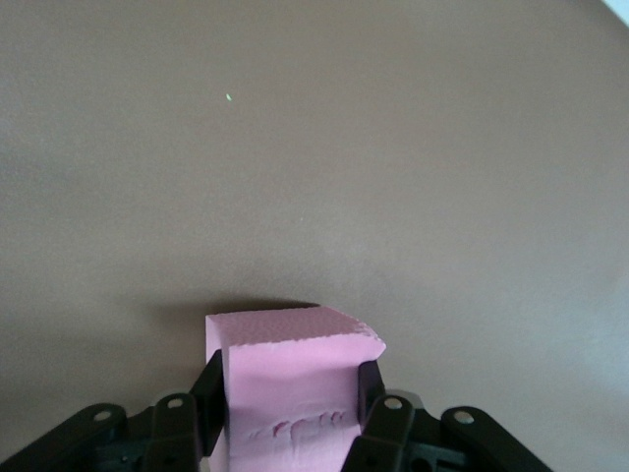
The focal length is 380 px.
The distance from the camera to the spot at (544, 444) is 280 millimeters.
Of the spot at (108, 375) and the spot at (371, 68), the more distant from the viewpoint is the spot at (371, 68).
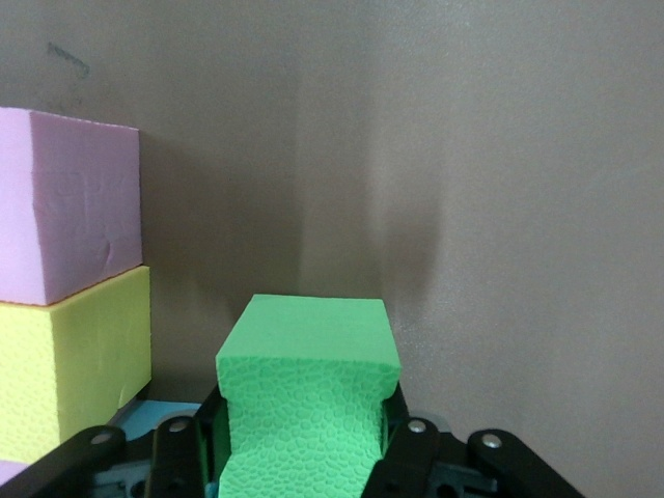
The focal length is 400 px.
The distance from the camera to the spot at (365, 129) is 170 millimeters.
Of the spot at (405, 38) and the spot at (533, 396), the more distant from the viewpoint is the spot at (533, 396).
